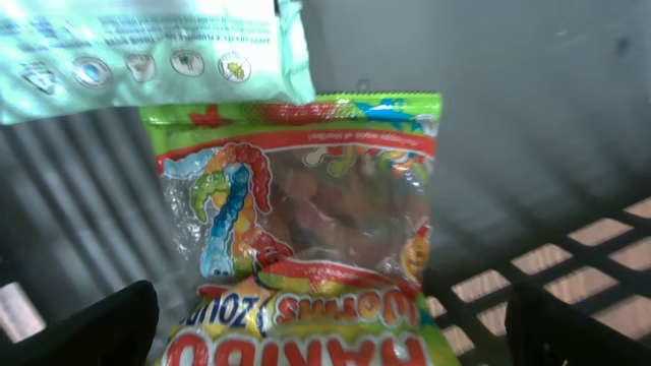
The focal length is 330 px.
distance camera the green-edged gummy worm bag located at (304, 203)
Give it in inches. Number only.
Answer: 6.1
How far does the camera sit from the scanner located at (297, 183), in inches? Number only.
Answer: Not in view.
